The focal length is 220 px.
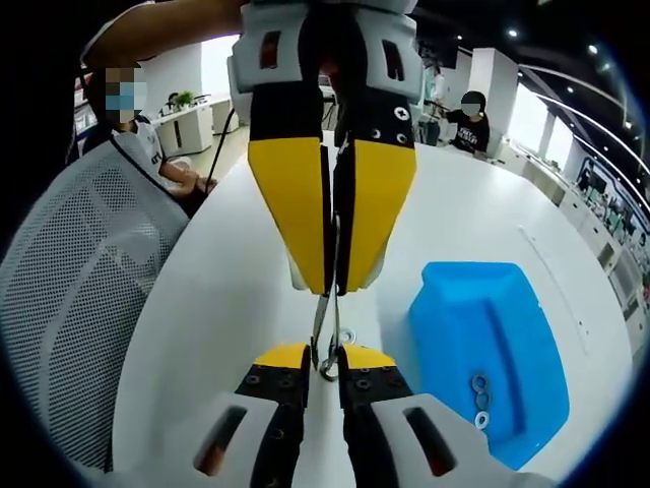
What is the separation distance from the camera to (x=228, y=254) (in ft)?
0.680

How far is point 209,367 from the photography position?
0.124 metres

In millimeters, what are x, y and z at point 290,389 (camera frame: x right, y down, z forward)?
(-13, 51, 65)

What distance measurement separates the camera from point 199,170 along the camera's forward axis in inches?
81.55

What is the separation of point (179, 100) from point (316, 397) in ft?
12.677

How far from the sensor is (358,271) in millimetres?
67

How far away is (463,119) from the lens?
142.4 cm

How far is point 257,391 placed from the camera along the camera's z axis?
6.1cm

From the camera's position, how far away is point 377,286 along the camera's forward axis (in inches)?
7.58

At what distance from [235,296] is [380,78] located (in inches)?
7.22

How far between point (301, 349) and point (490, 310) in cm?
19.4

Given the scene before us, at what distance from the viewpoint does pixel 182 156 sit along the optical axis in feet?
8.233

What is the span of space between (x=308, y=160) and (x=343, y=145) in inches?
0.76

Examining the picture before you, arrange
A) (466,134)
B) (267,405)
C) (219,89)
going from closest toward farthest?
(267,405) < (466,134) < (219,89)

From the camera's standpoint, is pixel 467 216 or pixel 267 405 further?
pixel 467 216

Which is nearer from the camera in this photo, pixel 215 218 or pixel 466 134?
pixel 215 218

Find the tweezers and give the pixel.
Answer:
(327,295)

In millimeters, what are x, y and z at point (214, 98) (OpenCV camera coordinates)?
(-2147, -2896, 2946)
